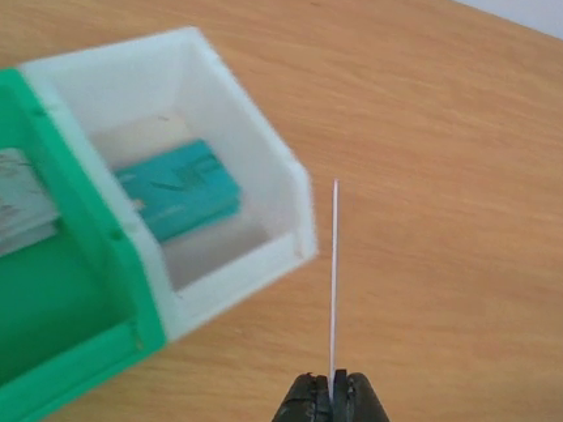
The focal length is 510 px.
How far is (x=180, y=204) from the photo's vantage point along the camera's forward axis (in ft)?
1.216

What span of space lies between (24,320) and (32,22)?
251 mm

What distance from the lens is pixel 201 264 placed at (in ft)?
1.208

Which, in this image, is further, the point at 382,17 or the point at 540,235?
the point at 382,17

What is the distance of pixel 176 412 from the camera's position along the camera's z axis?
1.045ft

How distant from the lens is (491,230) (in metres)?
0.470

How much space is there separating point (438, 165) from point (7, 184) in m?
0.361

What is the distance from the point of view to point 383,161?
471 mm

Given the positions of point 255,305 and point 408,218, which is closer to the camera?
point 255,305

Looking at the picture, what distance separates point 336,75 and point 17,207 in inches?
12.25

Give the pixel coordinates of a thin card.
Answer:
[333, 278]

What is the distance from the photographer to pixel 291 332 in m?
0.364

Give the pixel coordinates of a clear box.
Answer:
[273,179]

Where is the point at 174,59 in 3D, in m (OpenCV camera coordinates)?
(-0.076, -0.108, 0.375)

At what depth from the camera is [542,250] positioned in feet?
1.561

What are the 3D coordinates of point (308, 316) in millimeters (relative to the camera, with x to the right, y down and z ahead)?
(20, 78, 374)

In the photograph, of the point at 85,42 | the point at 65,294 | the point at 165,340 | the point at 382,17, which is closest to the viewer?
the point at 165,340

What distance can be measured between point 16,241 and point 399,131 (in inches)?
13.37

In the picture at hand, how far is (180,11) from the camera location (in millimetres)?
491
